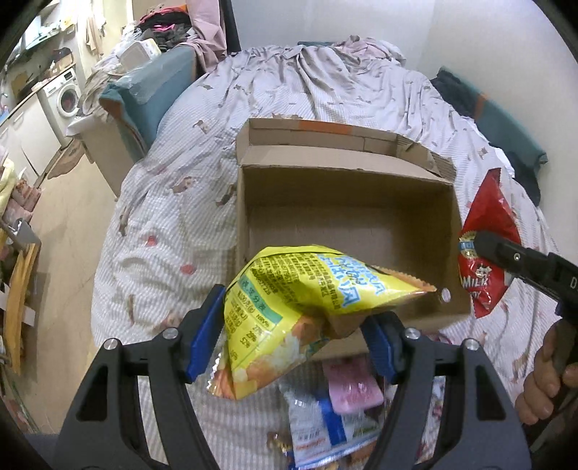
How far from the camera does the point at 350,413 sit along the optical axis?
0.166 meters

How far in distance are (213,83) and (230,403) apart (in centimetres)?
78.1

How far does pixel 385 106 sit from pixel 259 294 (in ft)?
2.573

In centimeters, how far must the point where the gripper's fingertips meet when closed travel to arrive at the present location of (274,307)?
5.2

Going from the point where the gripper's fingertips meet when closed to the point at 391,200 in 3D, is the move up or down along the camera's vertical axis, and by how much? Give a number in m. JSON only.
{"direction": "up", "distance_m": 0.080}

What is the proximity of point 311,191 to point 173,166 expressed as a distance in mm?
297

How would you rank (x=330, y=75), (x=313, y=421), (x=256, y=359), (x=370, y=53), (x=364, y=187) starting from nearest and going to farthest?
(x=256, y=359) → (x=313, y=421) → (x=364, y=187) → (x=330, y=75) → (x=370, y=53)

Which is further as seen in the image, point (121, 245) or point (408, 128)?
point (408, 128)

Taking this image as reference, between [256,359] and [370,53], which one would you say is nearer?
[256,359]

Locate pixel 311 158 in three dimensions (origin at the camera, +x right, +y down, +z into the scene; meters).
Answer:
(0.024, -0.084, 0.246)

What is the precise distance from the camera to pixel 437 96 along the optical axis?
30.94 inches

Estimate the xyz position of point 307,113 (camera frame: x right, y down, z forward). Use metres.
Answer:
(0.046, -0.324, 0.549)

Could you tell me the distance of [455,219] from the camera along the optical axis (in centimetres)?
24.3

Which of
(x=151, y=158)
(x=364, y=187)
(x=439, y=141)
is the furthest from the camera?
(x=439, y=141)

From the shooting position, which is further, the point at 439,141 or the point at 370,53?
the point at 370,53

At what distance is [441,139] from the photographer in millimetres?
540

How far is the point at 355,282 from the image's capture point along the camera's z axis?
0.270 feet

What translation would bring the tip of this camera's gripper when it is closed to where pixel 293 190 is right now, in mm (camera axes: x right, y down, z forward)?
(4, -84, 130)

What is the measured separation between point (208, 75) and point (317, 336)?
2.814ft

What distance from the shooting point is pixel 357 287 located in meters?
0.081

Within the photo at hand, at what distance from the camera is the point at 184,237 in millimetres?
313

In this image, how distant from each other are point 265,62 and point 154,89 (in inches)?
29.03

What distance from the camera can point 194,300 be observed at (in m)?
0.263

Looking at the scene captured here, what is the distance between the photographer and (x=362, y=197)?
28.9 cm

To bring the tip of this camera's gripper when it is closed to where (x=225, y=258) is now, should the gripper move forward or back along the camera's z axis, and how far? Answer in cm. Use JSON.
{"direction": "forward", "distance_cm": 14.2}

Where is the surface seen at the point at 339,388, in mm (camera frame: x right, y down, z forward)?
(51, 164, 188)

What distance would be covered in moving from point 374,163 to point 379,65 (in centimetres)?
110.2
